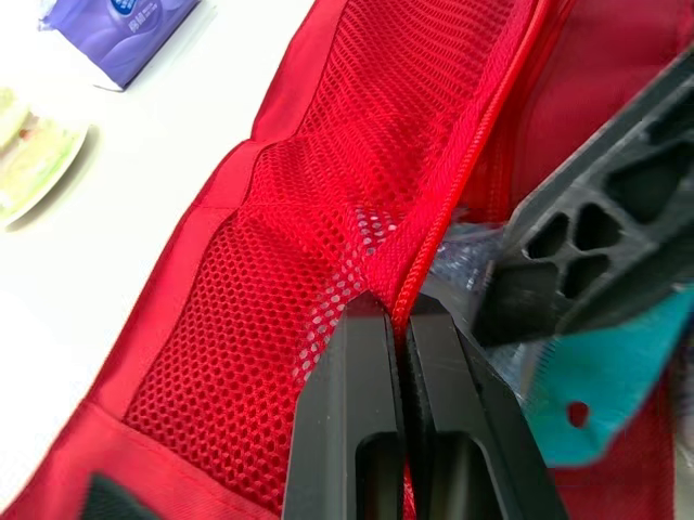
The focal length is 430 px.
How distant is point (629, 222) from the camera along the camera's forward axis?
0.235ft

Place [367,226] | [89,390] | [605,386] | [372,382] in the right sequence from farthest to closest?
[89,390] → [367,226] → [605,386] → [372,382]

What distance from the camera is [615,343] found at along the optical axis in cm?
8.2

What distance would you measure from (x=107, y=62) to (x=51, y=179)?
0.111 metres

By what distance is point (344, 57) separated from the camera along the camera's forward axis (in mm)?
172

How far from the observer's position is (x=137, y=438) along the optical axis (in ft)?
0.410

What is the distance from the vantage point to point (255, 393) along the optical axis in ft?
0.367

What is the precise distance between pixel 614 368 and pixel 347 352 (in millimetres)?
55

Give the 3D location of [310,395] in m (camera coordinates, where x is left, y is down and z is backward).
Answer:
(0.006, 0.020, -0.065)

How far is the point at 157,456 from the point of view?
118mm

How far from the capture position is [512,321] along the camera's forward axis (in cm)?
9.1

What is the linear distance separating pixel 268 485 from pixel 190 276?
80 millimetres

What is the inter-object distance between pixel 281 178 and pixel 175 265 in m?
0.052

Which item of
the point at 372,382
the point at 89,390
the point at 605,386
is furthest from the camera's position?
the point at 89,390

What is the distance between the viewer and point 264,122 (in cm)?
20.4

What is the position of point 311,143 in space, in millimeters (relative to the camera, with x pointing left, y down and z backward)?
(14, -45, -162)

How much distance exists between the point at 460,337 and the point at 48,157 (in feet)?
1.149

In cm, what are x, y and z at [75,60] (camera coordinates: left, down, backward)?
(22.5, -16.6, -34.8)

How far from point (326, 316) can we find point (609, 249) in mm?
69

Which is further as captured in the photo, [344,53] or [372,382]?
[344,53]

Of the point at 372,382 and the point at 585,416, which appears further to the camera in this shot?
the point at 585,416

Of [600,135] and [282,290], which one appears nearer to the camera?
[600,135]

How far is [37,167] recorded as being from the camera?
0.307 m
